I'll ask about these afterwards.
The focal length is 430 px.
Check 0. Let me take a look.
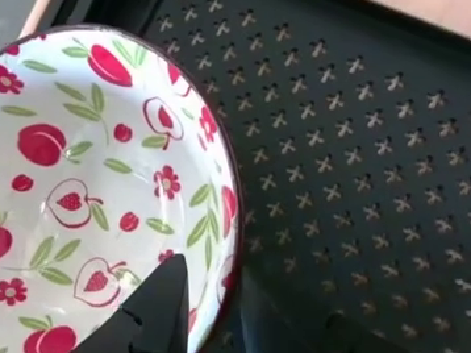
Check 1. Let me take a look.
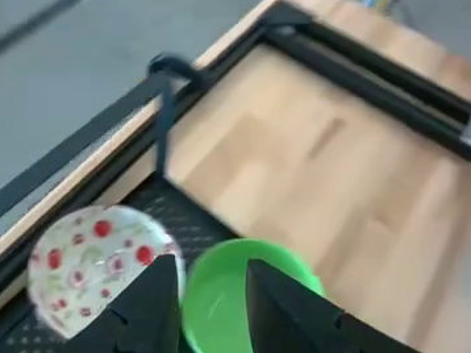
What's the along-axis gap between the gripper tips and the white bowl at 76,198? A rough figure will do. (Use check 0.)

approximately 69 mm

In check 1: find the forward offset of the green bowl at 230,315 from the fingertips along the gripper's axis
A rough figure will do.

approximately 229 mm

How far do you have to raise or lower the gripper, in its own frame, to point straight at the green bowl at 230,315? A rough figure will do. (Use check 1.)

171 mm down

